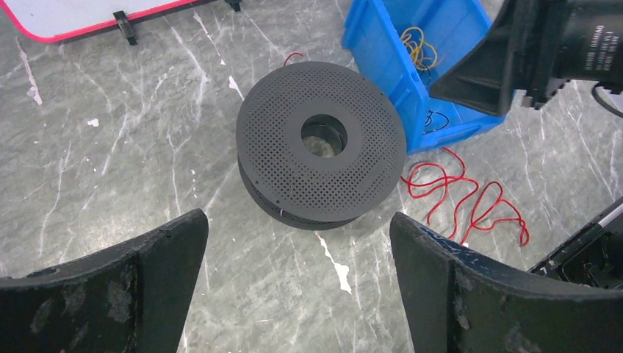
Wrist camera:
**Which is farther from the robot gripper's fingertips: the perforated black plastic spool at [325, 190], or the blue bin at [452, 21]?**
The blue bin

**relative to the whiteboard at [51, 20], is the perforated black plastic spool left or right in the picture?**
Right

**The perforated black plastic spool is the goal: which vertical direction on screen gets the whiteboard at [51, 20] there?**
Down

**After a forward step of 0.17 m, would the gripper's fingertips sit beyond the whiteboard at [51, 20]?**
Nope

